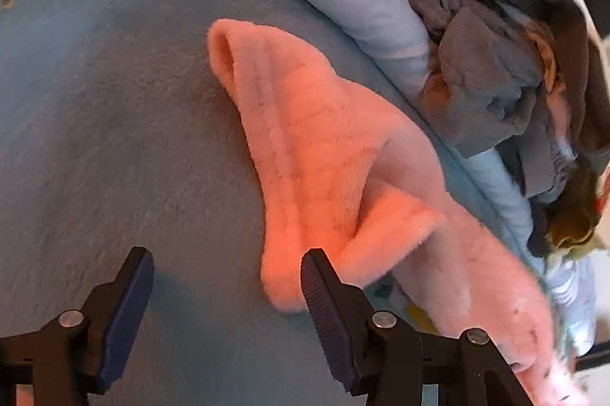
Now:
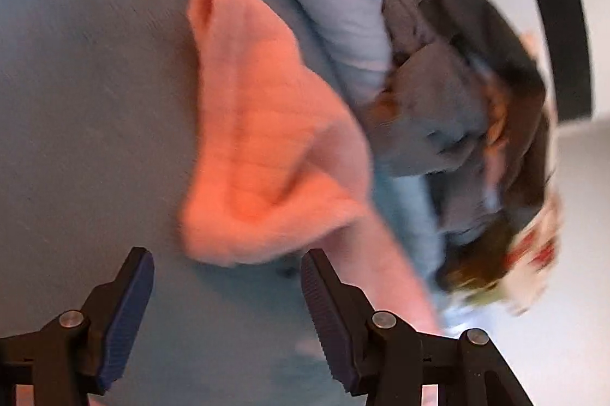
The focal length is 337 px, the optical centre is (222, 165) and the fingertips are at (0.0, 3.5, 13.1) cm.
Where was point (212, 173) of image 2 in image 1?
[280, 222]
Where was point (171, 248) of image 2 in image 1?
[259, 306]
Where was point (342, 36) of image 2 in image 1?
[372, 31]
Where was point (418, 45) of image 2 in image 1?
[449, 15]
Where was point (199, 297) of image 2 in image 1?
[293, 344]
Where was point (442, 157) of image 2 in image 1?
[508, 123]
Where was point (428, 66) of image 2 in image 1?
[465, 33]
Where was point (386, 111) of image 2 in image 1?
[440, 96]
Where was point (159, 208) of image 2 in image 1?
[239, 272]
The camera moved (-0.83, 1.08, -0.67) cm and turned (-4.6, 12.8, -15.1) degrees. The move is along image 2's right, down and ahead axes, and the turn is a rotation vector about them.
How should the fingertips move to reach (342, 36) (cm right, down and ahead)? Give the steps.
Match in image 1: (372, 31)
Lens distortion: too large to triangulate
Depth: about 26.1 cm
Right of the camera: about 10.3 cm
Down from the camera: about -11.1 cm
From the fingertips = (right, down, depth) - fingertips = (10.3, -11.1, 26.1) - (0.0, 3.5, 13.1) = (10.3, -14.6, 13.0) cm
If I closed now, would that point be between the fingertips? no
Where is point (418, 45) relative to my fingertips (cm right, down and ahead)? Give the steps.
Match in image 1: (449, 15)
Lens distortion: too large to triangulate
Depth: about 25.6 cm
Right of the camera: about 17.9 cm
Down from the camera: about -11.0 cm
From the fingertips = (right, down, depth) - fingertips = (17.9, -11.0, 25.6) - (0.0, 3.5, 13.1) = (17.9, -14.5, 12.5) cm
If I closed now, would that point be between the fingertips? no
